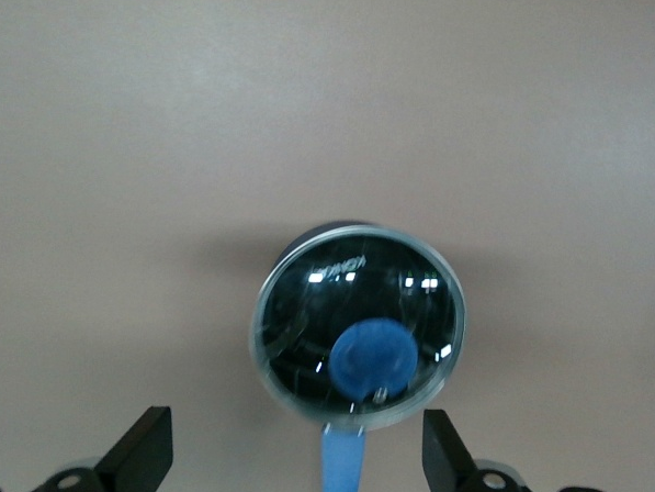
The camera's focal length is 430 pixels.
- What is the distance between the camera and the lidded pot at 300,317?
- Close to 33.0 centimeters.
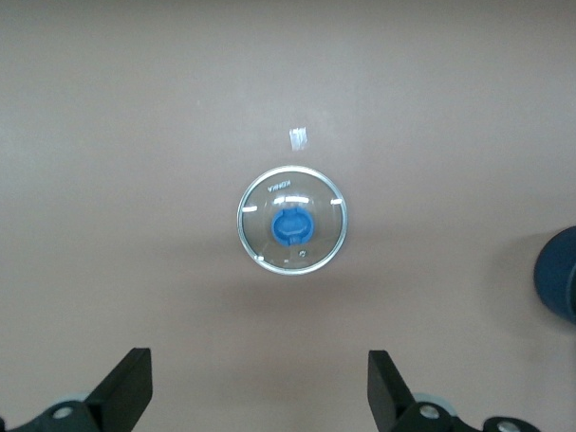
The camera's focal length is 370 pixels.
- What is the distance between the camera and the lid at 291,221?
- Close to 54.4 centimeters.
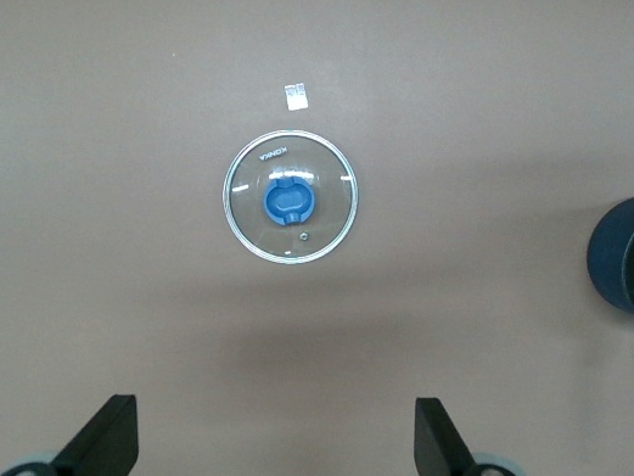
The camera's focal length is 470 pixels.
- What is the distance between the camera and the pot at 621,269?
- Close to 54.9 centimeters.
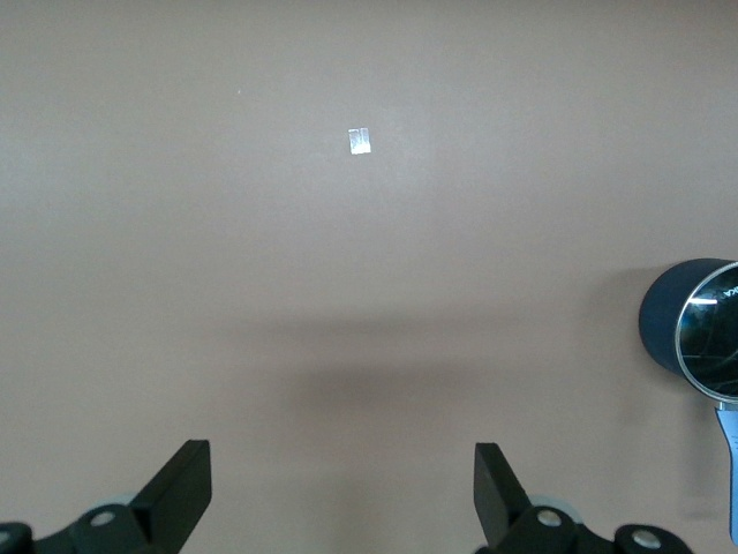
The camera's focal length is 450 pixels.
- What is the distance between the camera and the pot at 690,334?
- Close to 55.0 centimeters.
